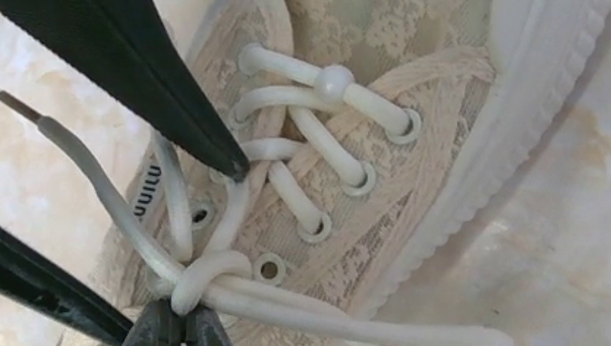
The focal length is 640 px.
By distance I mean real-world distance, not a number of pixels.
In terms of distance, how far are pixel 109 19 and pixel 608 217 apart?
140 millimetres

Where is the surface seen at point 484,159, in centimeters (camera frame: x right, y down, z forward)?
(4.2, -0.3, 16.2)

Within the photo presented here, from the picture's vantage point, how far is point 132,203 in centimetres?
17.6

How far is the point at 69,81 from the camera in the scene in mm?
269

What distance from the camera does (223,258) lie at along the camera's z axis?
14.4cm

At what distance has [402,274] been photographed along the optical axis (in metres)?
0.166

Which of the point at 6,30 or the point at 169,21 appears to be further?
the point at 6,30

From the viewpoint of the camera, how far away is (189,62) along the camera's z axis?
0.619 ft

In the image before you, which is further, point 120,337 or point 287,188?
point 287,188

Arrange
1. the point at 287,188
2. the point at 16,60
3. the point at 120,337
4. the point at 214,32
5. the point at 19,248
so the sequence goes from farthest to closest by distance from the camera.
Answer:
the point at 16,60, the point at 214,32, the point at 287,188, the point at 120,337, the point at 19,248

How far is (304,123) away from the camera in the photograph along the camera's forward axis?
6.43 inches

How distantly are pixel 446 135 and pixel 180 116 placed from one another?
6.1 cm

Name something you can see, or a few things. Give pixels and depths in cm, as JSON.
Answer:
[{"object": "knot", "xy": [207, 276], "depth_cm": 13.8}]

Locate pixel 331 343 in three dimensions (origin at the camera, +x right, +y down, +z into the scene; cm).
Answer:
(0.7, 5.1, 18.8)

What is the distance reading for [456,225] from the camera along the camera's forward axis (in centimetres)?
17.3

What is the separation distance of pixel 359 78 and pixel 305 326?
0.229 ft

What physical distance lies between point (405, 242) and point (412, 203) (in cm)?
1.1

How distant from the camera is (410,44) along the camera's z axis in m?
0.174
